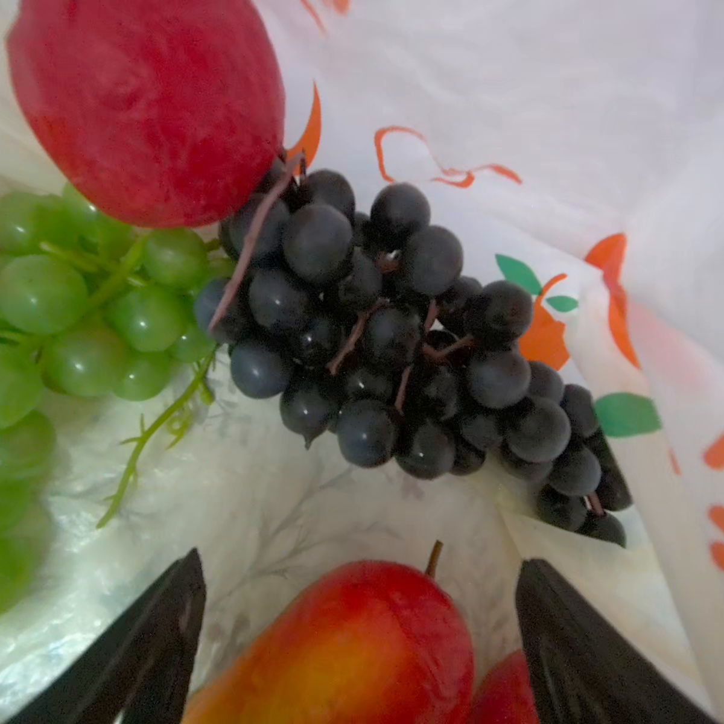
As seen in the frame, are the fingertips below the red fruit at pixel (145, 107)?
Yep.
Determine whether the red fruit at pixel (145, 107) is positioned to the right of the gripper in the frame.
Nope.
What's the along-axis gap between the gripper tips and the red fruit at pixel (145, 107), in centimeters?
3.0 centimeters along the approach axis.
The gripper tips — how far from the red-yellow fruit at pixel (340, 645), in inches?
Looks like 0.6 inches.
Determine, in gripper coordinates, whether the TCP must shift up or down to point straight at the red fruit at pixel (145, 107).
It's up in the gripper's frame.
